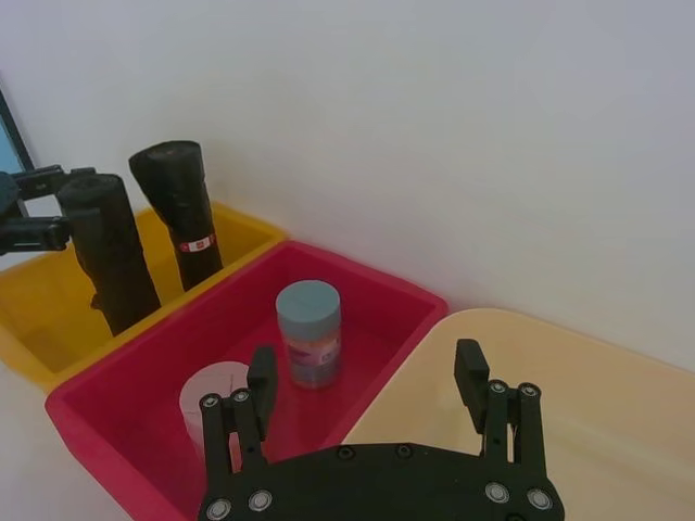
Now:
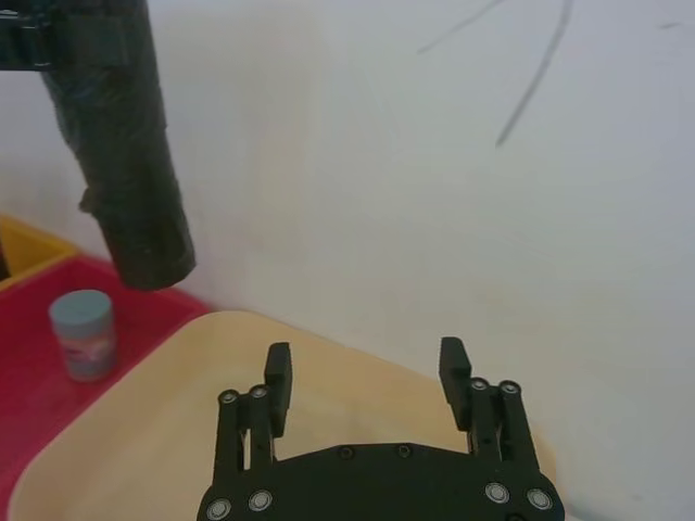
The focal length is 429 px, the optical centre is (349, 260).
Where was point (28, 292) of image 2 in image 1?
[246, 283]
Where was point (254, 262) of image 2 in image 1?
[519, 241]
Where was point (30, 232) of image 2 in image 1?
[239, 218]
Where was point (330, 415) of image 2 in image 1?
[635, 460]
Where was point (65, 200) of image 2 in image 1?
[274, 179]
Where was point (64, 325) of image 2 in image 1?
[291, 321]
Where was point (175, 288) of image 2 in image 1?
[399, 277]
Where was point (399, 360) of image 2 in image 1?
out of view
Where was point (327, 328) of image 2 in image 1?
[633, 334]
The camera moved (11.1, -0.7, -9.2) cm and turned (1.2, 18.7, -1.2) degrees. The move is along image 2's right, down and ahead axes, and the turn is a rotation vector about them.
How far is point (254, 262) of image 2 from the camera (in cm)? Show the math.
In image 1: (519, 241)
Lens distortion: small
With the camera's turn undone = (519, 241) rotated by (-1.2, -18.7, 1.2) degrees = (371, 253)
Shift in x = 371 - 254 = 117 px
Pixels from centre = 371 - 349 = 22 px
Depth = (focal length × move right - pixels from centre × move ahead) / shift = (429 × 11.1 - 22 × (-9.2)) / 117 = (4761.9 - (-202.4)) / 117 = 4964.3 / 117 = 42.4 cm
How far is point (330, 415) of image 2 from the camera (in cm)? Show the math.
In image 1: (635, 460)
Lens distortion: small
With the camera's turn undone = (635, 460) rotated by (-1.2, -18.7, 1.2) degrees = (462, 446)
Shift in x = 462 - 330 = 132 px
Pixels from centre = 462 - 349 = 113 px
Depth = (focal length × move right - pixels from centre × move ahead) / shift = (429 × 11.1 - 113 × (-9.2)) / 132 = (4761.9 - (-1039.6)) / 132 = 5801.5 / 132 = 44.0 cm
